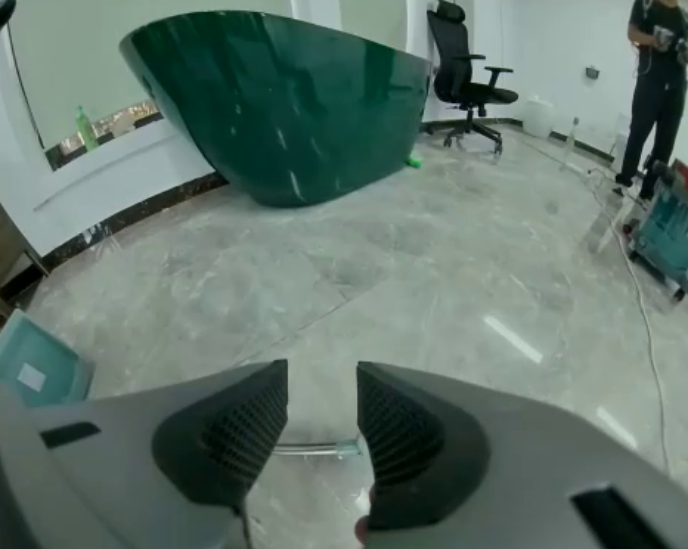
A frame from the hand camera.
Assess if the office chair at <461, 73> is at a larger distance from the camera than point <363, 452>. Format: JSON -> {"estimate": true}
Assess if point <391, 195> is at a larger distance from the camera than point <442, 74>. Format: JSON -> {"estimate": false}
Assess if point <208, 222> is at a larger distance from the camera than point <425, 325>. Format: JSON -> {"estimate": true}
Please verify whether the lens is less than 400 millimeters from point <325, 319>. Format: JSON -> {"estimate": false}
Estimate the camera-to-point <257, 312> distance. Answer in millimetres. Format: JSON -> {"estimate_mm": 495}
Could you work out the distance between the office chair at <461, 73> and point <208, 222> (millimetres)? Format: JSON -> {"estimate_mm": 1835}
